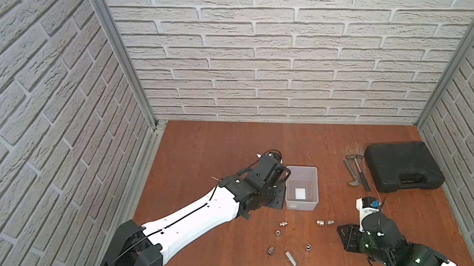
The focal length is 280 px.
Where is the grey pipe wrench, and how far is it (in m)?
(349, 161), 1.100 m
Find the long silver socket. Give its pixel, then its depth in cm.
(289, 256), 86.0 cm
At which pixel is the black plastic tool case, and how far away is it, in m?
(395, 166), 1.015 m
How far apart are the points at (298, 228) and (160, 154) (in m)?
0.619
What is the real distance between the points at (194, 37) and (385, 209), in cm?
89.1
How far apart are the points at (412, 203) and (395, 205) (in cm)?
6.8
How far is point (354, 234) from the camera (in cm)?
70.9
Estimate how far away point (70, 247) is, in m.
0.771
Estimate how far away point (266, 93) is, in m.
1.151
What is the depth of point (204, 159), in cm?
110.6
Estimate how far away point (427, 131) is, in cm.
122.3
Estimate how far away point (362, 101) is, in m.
1.184
